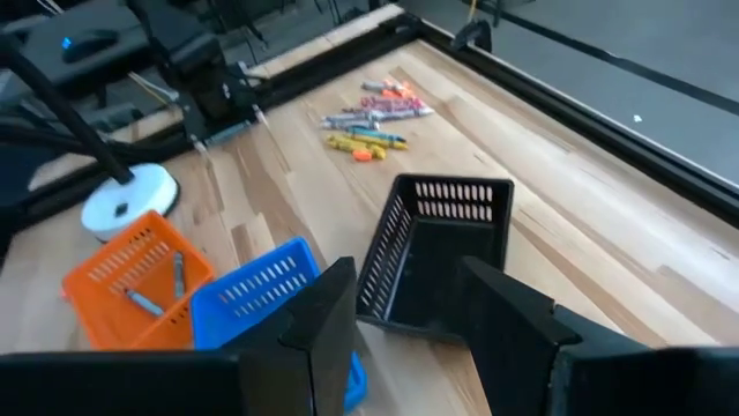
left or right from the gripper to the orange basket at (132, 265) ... left
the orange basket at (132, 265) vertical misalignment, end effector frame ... down: 6.2 in
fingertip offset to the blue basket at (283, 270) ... left: 3.9 in, then down: 5.0 in, then forward: 8.5 in
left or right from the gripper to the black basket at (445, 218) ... right
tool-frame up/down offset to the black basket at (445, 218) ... down: 3.6 in
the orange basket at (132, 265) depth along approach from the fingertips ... 11.0 in
